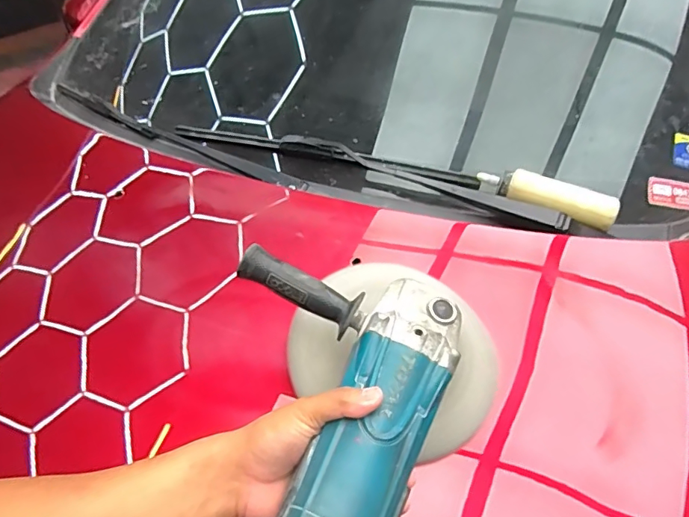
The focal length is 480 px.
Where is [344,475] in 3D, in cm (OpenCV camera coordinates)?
(0.0, 15.6, 34.6)

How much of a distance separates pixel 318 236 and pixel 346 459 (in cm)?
36.7

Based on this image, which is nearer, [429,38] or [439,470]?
[439,470]

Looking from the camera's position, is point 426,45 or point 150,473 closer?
point 150,473

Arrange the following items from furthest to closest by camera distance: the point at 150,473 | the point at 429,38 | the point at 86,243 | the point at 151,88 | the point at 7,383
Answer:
the point at 86,243
the point at 429,38
the point at 7,383
the point at 151,88
the point at 150,473

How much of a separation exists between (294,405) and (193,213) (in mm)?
1695

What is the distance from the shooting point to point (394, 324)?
41.3cm

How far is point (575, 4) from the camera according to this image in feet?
5.297

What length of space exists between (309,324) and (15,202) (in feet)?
4.042

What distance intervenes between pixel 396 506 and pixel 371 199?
0.492 m

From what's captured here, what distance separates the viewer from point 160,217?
2201 mm

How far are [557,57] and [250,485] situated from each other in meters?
1.843

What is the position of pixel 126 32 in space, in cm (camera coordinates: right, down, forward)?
(-48.7, -50.6, 107.9)

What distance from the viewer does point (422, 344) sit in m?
0.405

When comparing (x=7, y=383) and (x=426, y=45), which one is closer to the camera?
(x=7, y=383)

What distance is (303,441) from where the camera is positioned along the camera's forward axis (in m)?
0.366

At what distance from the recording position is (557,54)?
5.683 feet

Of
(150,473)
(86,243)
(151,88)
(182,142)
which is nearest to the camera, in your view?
(150,473)

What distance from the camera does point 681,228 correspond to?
73.0 cm

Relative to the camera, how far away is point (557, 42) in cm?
171.4

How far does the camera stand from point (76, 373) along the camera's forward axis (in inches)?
62.26

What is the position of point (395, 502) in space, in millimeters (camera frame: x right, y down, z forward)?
(37, 177, 349)

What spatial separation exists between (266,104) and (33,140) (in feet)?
2.213
